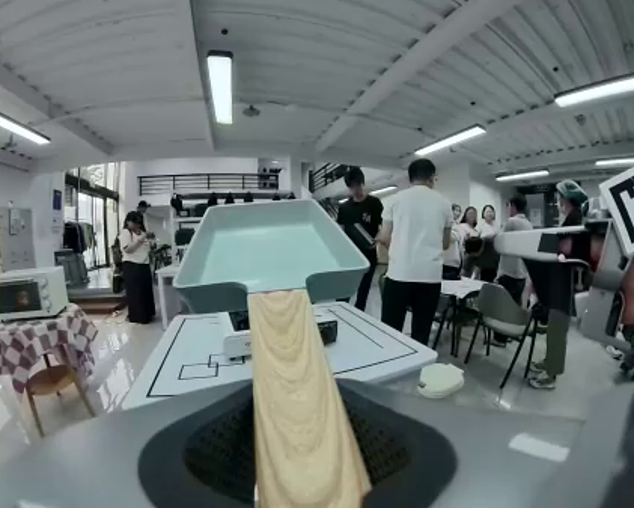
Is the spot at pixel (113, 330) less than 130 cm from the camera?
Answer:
no
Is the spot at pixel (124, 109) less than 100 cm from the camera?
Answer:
no
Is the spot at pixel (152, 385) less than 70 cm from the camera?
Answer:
yes
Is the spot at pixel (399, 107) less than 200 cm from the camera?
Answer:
no
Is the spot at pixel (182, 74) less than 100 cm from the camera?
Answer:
no
